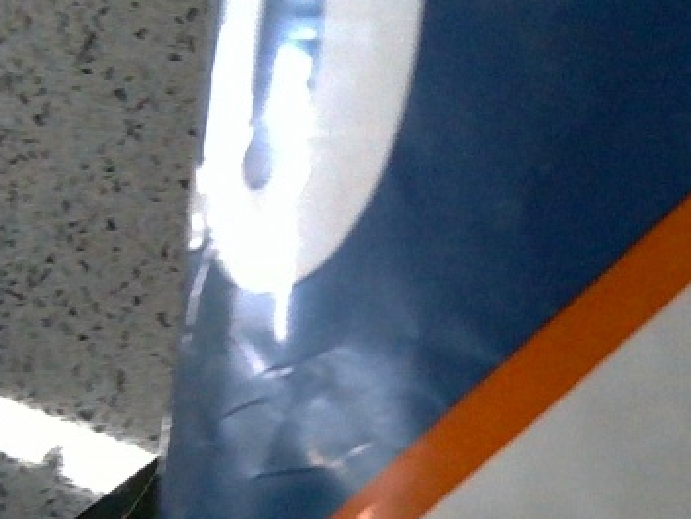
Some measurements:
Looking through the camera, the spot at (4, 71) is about 15.4 centimetres away.
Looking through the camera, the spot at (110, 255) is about 14.7 centimetres away.
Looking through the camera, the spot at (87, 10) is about 14.5 centimetres away.
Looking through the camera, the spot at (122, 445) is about 15.0 centimetres away.
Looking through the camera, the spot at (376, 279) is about 5.8 centimetres away.
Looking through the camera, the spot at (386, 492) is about 5.8 centimetres away.
